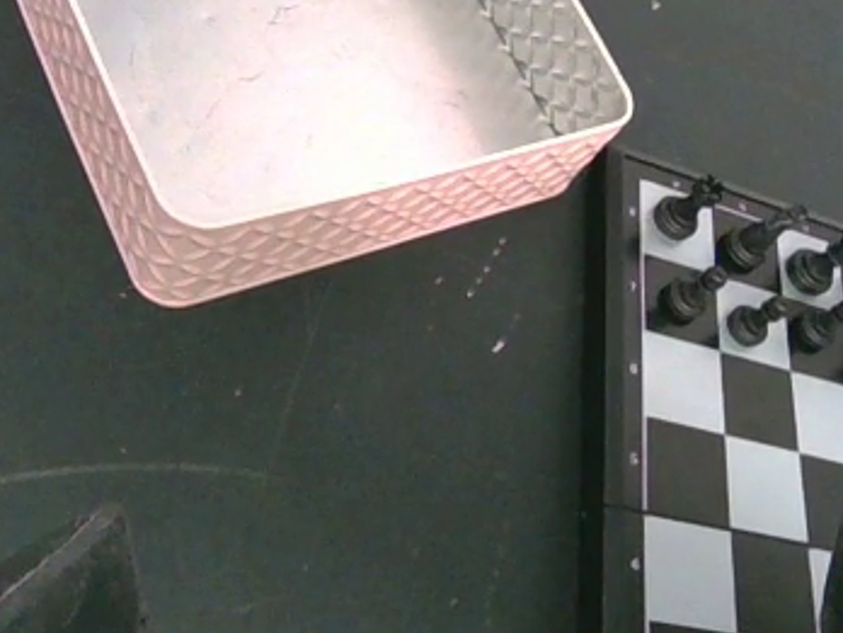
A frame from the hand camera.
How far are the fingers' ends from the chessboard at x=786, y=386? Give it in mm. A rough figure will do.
276 mm away.

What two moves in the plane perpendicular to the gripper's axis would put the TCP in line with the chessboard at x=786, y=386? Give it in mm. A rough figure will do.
Shift 107 mm right and 125 mm down.

